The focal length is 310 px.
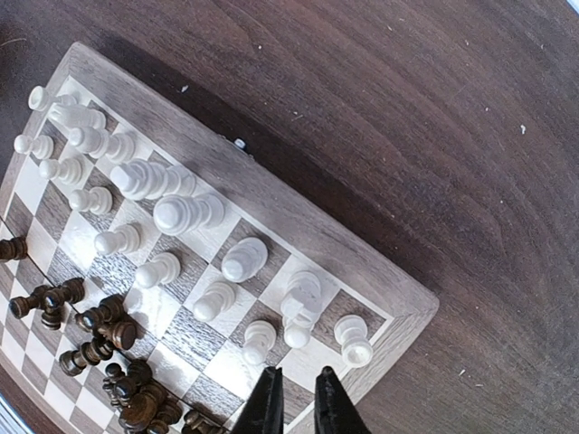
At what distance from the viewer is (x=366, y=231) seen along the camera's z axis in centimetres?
17.2

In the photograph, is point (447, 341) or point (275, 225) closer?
point (275, 225)

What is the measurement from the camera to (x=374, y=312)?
0.492ft

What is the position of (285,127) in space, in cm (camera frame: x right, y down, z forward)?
(-0.5, -5.0, 17.2)

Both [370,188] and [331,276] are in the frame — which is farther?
[370,188]

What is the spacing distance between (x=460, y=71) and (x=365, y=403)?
0.751 feet

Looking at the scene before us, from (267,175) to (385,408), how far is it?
0.174 m

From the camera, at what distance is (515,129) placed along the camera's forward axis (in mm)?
163

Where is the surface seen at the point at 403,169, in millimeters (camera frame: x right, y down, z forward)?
(63, -26, 169)

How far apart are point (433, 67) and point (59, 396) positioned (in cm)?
36.7

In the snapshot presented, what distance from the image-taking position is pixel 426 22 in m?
0.162

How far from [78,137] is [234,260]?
90mm

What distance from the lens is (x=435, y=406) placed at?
0.579ft

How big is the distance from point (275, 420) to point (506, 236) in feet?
0.589

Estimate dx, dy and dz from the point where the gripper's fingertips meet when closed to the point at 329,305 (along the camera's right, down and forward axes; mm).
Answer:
(16, -9, 59)

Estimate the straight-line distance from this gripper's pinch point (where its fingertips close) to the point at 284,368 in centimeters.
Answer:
6.8

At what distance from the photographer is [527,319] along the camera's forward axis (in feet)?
0.556

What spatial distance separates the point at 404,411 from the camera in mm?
178

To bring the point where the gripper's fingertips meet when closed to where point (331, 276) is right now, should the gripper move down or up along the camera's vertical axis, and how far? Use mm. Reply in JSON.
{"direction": "up", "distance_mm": 24}

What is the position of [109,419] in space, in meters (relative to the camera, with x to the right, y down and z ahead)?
(-0.138, 0.153, 0.164)

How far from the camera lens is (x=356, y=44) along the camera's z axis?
16.6 centimetres

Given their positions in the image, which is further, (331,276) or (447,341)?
(447,341)

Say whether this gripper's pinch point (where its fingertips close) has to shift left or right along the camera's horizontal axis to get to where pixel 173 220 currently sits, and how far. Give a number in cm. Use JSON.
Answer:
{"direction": "left", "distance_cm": 4.5}

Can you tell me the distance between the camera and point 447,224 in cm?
17.0

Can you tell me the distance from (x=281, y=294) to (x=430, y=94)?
0.145 metres
